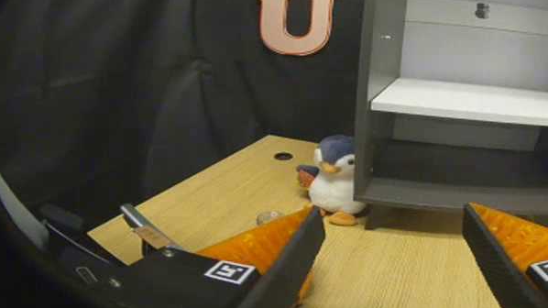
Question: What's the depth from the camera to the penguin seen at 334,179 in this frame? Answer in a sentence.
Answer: The estimated depth of the penguin seen at 334,179 from the camera is 56.6 centimeters.

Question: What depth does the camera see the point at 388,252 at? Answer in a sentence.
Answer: The distance from the camera to the point at 388,252 is 47.3 centimeters.

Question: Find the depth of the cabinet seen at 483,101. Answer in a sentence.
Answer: The distance between the lens and the cabinet seen at 483,101 is 39.5 centimeters.

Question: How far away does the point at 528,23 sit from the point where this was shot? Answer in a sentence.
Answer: From where the picture was taken, the point at 528,23 is about 41.2 centimeters away.

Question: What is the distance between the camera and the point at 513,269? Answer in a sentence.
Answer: From the lens, the point at 513,269 is about 6.7 centimeters away.

